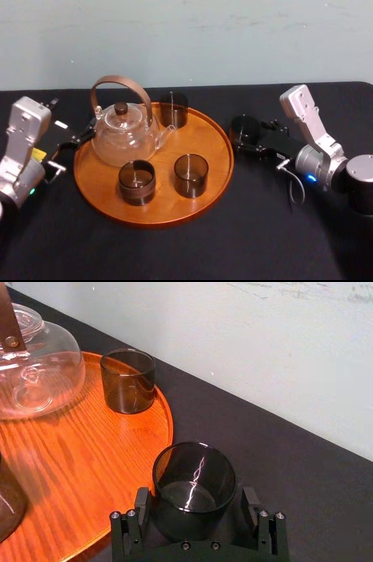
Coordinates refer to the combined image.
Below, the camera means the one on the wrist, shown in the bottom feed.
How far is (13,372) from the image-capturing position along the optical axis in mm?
223

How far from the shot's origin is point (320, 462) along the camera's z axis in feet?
0.920

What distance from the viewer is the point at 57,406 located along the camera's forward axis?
0.867 ft

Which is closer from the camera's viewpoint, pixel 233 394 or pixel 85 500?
pixel 85 500

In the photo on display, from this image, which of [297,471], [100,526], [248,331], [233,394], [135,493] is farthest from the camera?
[233,394]

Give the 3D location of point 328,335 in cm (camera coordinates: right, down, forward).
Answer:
(16.3, -10.5, 26.5)

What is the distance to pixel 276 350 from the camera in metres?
0.306

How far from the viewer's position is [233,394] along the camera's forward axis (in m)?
0.367

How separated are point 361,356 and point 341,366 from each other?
0.021 m

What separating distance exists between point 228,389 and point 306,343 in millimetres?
133

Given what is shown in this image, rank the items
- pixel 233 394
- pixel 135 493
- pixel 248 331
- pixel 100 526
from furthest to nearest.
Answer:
pixel 233 394, pixel 248 331, pixel 135 493, pixel 100 526

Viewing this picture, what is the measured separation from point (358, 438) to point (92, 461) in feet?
1.082

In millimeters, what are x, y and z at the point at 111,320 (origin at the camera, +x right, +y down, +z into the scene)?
(-153, -211, 460)

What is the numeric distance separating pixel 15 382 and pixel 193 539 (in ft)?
0.736

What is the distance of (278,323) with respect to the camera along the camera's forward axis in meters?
0.289

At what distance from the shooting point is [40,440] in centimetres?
24.6

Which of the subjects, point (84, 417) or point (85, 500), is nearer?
point (85, 500)

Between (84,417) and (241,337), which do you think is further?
(241,337)

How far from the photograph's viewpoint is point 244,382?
35.6 cm

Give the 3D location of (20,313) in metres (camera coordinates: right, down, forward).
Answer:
(-0.183, -0.122, 0.248)

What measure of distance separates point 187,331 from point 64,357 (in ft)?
0.635

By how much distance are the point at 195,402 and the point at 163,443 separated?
9.9cm

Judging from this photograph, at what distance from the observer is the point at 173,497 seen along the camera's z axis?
219mm
